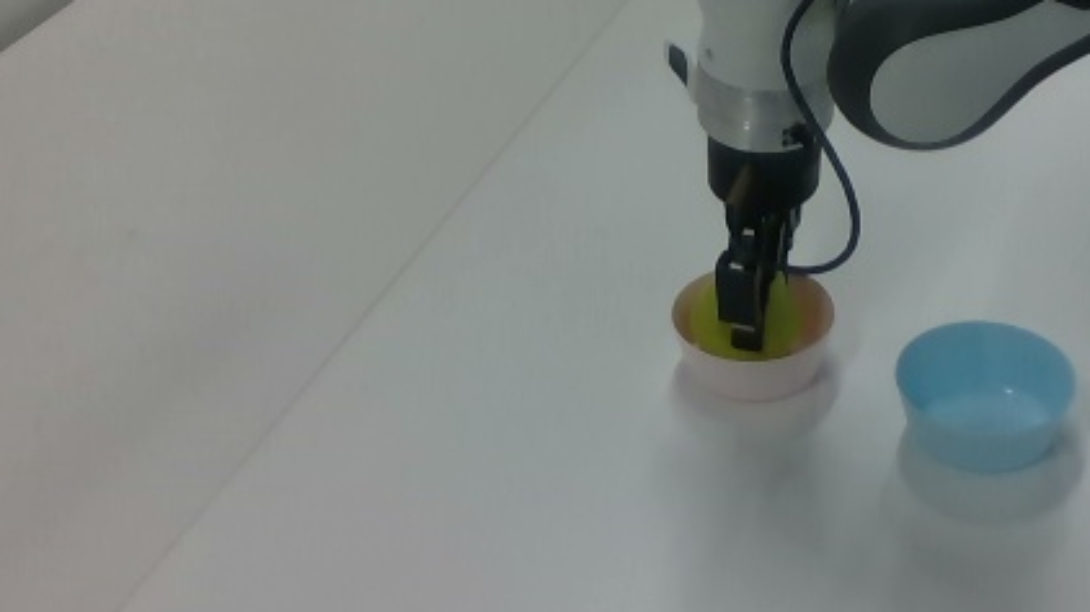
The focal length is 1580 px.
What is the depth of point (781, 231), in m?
1.038
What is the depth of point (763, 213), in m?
1.008
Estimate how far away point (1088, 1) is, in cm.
80.8
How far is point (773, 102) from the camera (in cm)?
94.3
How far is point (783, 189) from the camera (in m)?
0.997
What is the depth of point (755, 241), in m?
1.020
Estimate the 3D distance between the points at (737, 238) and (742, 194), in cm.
3.5
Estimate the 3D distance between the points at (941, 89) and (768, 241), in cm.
23.5
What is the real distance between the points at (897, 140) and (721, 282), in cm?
19.7
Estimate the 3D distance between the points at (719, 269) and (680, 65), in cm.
13.5
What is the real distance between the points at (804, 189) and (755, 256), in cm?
5.8
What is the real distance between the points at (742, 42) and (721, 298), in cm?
18.4
